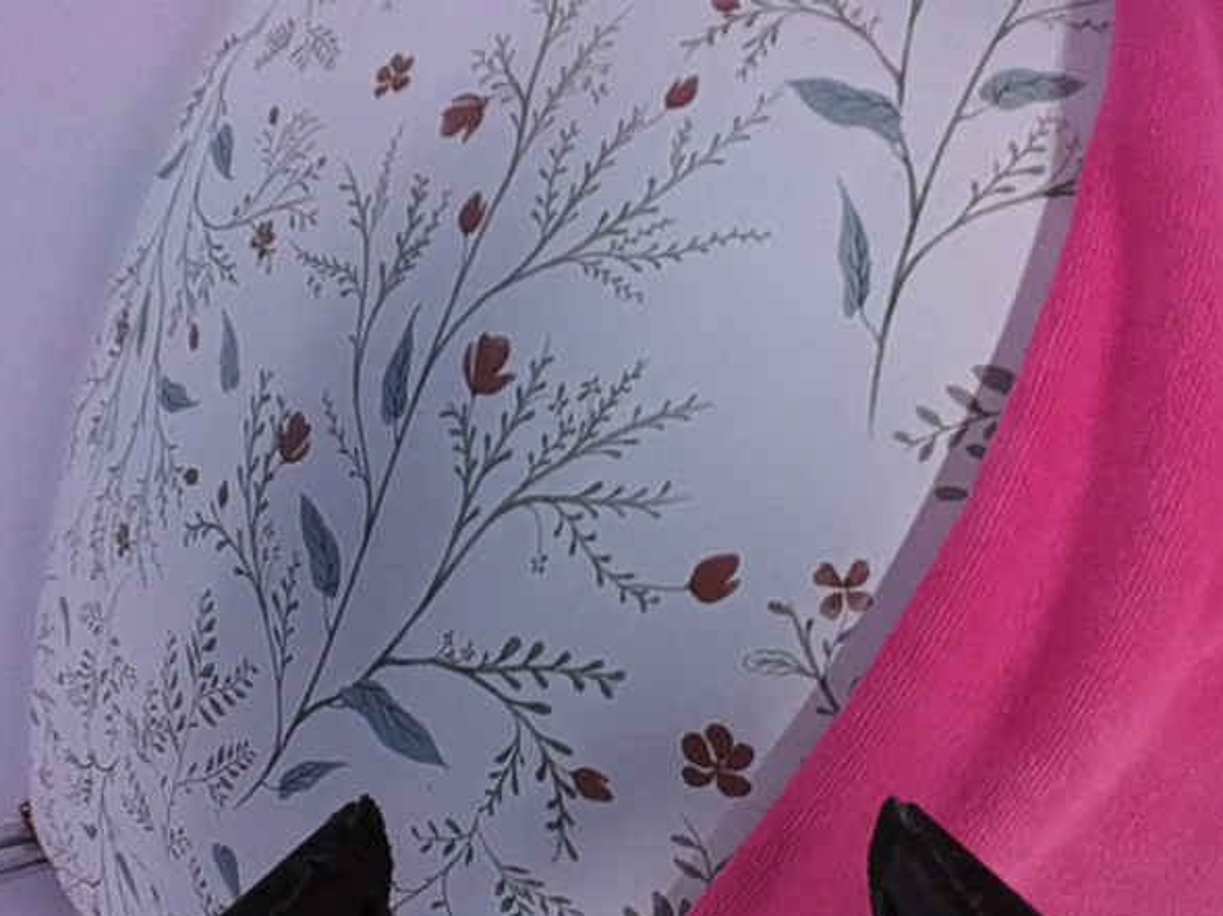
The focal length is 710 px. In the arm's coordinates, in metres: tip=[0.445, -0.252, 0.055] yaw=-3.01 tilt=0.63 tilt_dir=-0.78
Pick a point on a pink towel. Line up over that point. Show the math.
Pink towel: at (1078, 695)
Where the gripper would land: (730, 745)
Gap right in the image ~ 0.068 m
Gap up in the image ~ 0.016 m
Image right, in the arm's axes = (cos(yaw), sin(yaw)) = (cos(-3.01), sin(-3.01)) = (-0.991, -0.131)
Image up, in the arm's axes = (-sin(yaw), cos(yaw)) = (0.131, -0.991)
Move = gap right * image right + gap up * image up = 0.068 * (-0.991, -0.131) + 0.016 * (0.131, -0.991) = (-0.065, -0.025) m
New position = tip + move = (0.445, -0.252) + (-0.065, -0.025) = (0.380, -0.277) m
Distance to move = sqrt((-0.065)**2 + (-0.025)**2) = 0.070 m
Lined up before moving (within 0.02 m)? 0.070 >= 0.02, so no
